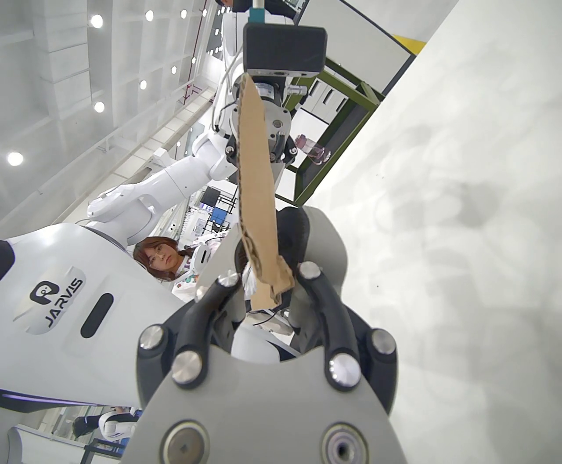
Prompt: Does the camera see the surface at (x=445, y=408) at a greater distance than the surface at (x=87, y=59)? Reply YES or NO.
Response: NO.

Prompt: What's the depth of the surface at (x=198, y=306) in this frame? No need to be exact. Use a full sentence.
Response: The scene depth at the surface at (x=198, y=306) is 74mm.

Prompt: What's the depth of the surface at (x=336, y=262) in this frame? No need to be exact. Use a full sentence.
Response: Seen from the camera, the surface at (x=336, y=262) lies at a depth of 97mm.

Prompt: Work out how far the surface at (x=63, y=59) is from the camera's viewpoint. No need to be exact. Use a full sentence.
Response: The camera is separated from the surface at (x=63, y=59) by 3074mm.

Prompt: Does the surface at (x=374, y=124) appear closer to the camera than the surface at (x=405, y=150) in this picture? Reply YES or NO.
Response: NO.

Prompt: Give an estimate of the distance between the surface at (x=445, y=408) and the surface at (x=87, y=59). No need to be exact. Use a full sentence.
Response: The Euclidean distance from the surface at (x=445, y=408) to the surface at (x=87, y=59) measures 5751mm.

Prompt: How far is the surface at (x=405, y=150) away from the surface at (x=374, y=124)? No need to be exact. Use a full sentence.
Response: The surface at (x=405, y=150) and the surface at (x=374, y=124) are 158mm apart.

